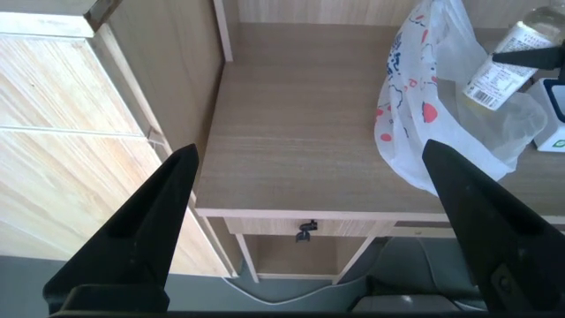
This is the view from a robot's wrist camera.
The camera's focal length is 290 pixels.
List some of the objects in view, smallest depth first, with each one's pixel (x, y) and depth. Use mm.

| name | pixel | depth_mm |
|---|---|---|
| wooden cabinet | [95, 95] | 293 |
| wooden cabinet | [294, 169] | 454 |
| white plastic bag | [488, 144] | 469 |
| black clip | [304, 235] | 471 |

